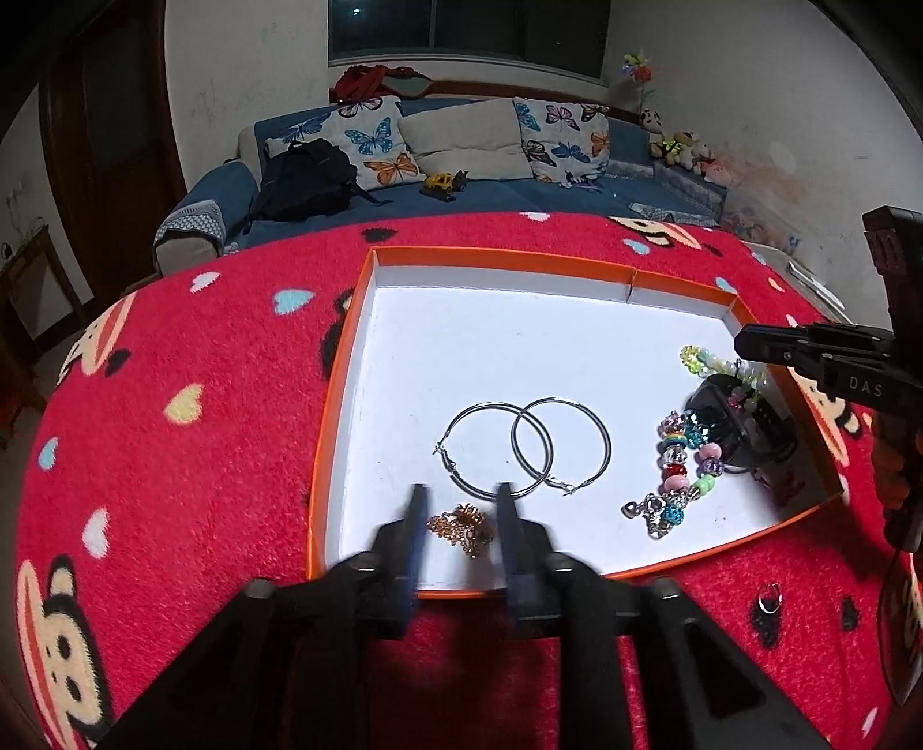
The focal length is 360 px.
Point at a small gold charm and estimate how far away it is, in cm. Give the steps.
Location: (462, 527)
Edges: (443, 512), (489, 543)
Size in pixels = √((489 - 443)² + (543 - 512)²) = 55 px
Physical size ≈ 2.3 cm
Distance from the camera = focal length · physical size / size in pixels = 360 · 2.3 / 55 = 15.1 cm
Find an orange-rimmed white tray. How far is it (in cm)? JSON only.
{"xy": [443, 329], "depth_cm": 20.4}
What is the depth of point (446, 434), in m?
0.16
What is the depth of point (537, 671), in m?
0.10
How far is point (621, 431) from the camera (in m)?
0.17
